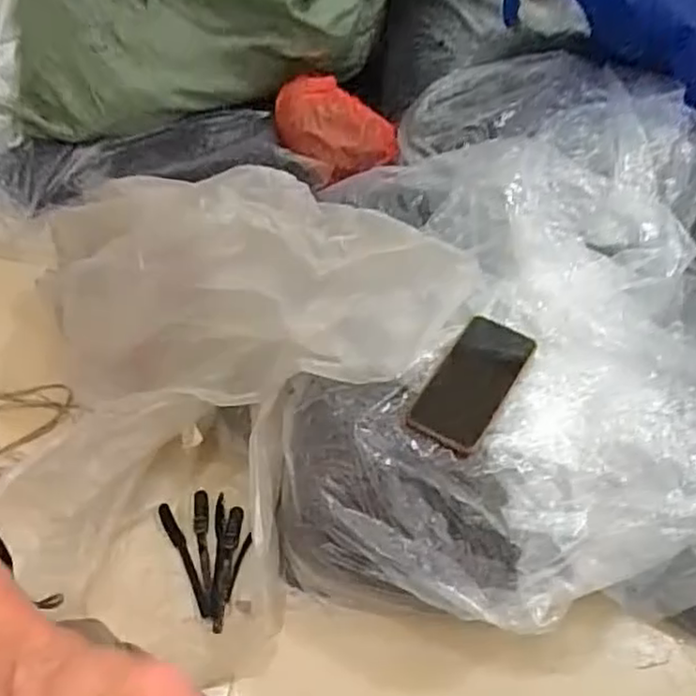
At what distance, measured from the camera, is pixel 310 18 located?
3.500 ft

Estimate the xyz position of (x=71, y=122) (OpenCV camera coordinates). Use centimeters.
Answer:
(-43.2, -33.9, 108.5)

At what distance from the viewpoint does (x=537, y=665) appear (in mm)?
713

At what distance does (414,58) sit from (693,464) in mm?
810

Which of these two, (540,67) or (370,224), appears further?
(540,67)

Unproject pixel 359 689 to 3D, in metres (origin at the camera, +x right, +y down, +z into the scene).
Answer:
(0.012, 0.373, 0.691)

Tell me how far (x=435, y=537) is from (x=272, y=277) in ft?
0.989

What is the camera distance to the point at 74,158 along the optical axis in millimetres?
1063

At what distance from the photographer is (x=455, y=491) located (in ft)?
2.161

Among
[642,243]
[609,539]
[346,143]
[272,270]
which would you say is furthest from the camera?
[346,143]

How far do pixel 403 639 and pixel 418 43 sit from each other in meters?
0.905

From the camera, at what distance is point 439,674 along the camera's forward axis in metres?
0.704

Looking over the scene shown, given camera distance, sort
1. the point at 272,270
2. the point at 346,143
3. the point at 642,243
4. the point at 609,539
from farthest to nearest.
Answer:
the point at 346,143, the point at 642,243, the point at 272,270, the point at 609,539

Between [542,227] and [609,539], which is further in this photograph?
[542,227]

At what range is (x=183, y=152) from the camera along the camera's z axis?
1.089 metres

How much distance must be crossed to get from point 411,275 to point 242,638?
1.415ft

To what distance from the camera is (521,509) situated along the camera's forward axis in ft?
2.141

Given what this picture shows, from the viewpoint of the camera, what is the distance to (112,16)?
3.169 feet

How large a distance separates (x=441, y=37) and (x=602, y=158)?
0.360 m

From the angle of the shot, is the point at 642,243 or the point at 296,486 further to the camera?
the point at 642,243

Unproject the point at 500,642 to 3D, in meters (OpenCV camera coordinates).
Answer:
(0.167, 0.327, 0.724)

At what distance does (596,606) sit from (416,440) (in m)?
0.295

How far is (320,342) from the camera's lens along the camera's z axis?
27.50 inches
